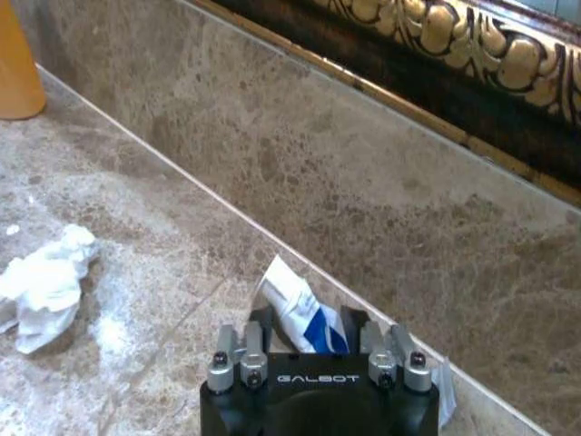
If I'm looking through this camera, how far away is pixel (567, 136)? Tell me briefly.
Estimated at 14.6 centimetres.
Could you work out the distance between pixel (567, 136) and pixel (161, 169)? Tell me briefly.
My estimate is 31.6 centimetres.
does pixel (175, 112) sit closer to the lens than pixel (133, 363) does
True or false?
False
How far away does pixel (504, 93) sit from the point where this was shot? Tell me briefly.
14.8 centimetres from the camera.
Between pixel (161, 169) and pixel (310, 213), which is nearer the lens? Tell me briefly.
Pretty sure it's pixel (310, 213).
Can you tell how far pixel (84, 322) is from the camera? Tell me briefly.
About 19.9 centimetres.
